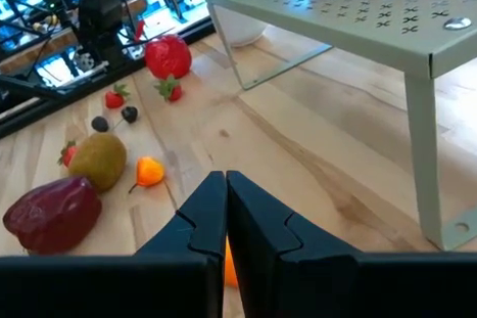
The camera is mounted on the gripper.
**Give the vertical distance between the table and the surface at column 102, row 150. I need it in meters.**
0.04

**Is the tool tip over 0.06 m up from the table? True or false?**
true

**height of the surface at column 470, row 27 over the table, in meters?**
0.14

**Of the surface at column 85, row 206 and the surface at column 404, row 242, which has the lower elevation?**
surface at column 404, row 242

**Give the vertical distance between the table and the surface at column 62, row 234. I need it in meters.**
0.03

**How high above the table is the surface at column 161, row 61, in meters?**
0.04

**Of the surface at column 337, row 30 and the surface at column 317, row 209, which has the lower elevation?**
surface at column 317, row 209

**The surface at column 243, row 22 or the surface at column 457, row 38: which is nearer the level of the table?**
surface at column 243, row 22

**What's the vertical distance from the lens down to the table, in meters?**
0.21

